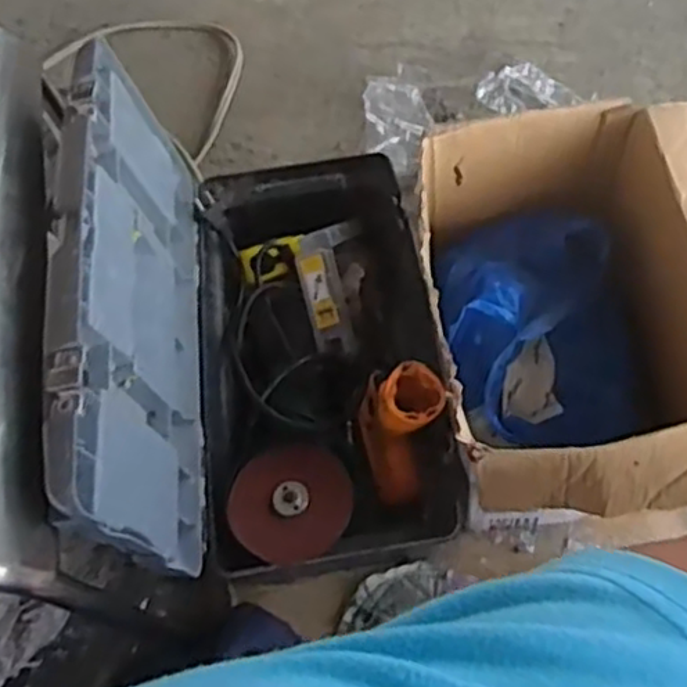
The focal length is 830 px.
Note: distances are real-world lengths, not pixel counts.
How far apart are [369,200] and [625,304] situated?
289 millimetres

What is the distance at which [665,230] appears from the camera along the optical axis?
722mm

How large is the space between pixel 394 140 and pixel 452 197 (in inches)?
8.58

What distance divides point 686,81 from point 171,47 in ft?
2.357

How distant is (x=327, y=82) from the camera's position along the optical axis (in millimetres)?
1129

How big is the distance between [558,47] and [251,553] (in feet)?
2.675

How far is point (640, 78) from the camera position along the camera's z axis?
1069mm

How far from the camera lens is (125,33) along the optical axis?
1.188 m

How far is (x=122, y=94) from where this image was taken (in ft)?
2.387

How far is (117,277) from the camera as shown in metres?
0.640

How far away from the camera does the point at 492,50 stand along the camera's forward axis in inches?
44.67

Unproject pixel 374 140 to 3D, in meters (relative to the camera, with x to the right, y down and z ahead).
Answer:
(0.042, -0.261, 1.033)

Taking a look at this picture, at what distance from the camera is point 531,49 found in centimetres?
112.4

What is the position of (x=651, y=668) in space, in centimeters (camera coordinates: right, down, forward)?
(7.5, 7.7, 20.3)

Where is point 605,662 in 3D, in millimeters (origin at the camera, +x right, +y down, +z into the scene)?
(64, 76, 203)

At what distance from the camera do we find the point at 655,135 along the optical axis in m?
0.720
